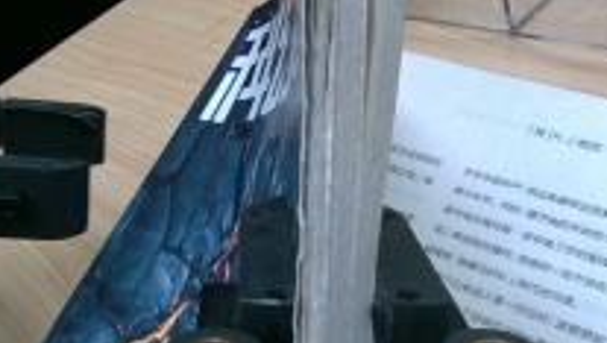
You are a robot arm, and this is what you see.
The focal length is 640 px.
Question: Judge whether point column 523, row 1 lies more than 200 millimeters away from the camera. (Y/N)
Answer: Y

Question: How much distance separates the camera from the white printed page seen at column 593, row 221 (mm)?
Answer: 181 millimeters

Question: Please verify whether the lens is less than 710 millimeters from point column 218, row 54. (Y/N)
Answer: Y

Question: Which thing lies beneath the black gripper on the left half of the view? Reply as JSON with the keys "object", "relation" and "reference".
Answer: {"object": "dark blue cover with white lettering", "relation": "under", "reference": "black gripper"}

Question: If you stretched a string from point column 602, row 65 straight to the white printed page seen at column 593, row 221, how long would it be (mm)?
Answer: 135 millimeters

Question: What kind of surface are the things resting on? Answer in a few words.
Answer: A light wooden tabletop

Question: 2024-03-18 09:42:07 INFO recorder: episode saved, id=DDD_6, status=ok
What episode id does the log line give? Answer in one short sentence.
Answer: The episode id is DDD_6.

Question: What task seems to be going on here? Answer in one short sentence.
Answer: The gripper seems to be handling a book or its pages.

